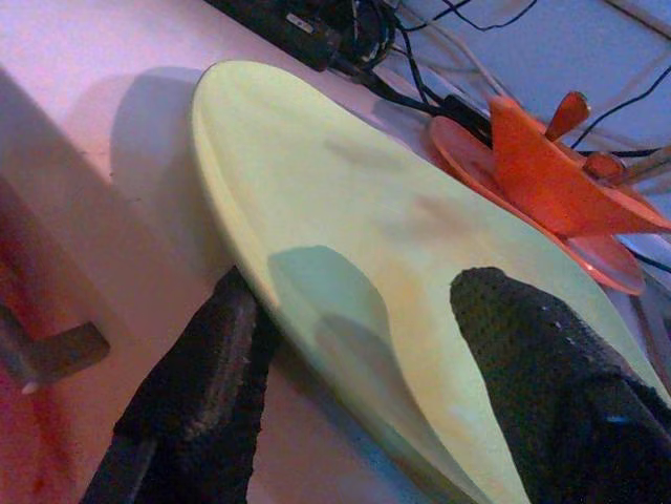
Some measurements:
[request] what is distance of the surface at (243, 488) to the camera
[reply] 6.9 centimeters
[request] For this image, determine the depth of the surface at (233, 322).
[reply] 7.0 centimeters
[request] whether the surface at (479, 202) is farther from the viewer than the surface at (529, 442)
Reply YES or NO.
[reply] YES
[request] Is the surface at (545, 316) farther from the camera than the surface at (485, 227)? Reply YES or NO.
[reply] NO
